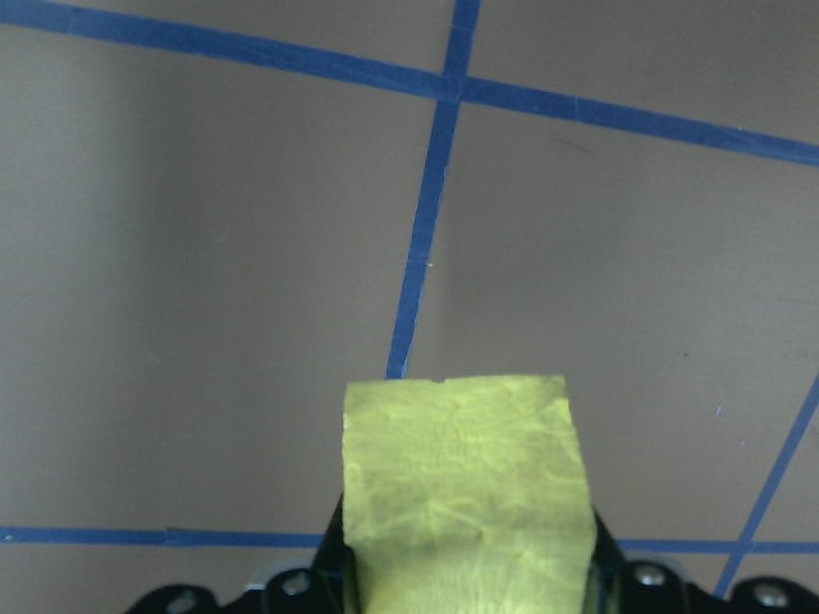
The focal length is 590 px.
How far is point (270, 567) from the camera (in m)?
0.316
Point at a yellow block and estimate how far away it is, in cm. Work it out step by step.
Position in the image: (470, 517)
Edge pixels: (344, 495), (589, 495)
Apparent span = 589 - 344 = 245 px
Physical span ~ 5.6 cm
Distance from the camera = focal length * physical span / apparent span = 590 * 5.6 / 245 = 13.5 cm
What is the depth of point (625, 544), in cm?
35.6
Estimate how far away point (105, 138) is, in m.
0.228
